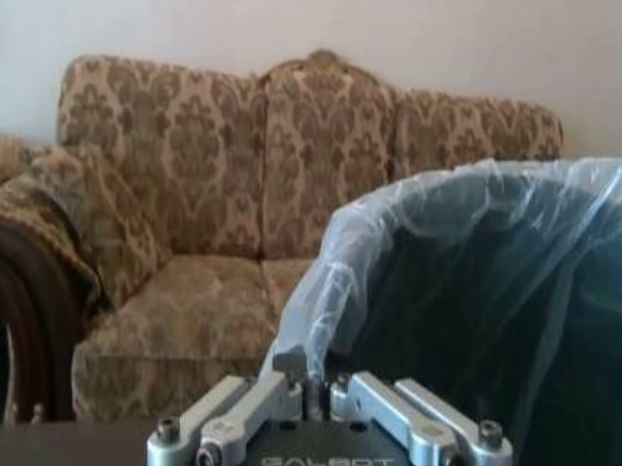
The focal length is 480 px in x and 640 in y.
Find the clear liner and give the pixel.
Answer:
(518, 248)

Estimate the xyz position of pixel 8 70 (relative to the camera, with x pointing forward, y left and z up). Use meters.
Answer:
(1.830, 1.217, 0.490)

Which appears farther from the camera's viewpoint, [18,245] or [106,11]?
[106,11]

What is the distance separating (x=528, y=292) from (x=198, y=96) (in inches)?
63.84

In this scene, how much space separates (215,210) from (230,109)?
28.6 cm

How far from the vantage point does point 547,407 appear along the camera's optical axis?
0.864ft

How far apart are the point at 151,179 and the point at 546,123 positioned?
5.296 feet

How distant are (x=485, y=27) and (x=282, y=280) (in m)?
1.377

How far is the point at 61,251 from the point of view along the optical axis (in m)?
1.193

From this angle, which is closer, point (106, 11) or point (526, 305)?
point (526, 305)

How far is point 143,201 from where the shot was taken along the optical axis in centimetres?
168.3

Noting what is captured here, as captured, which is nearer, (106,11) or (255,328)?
(255,328)

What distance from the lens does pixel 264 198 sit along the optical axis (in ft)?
5.929

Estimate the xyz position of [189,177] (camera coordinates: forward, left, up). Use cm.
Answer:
(172.1, 44.7, 15.3)

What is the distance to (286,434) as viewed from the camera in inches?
6.56

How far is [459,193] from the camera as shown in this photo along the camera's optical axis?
241 mm

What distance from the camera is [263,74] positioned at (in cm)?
204.1

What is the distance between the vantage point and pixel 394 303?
0.240m
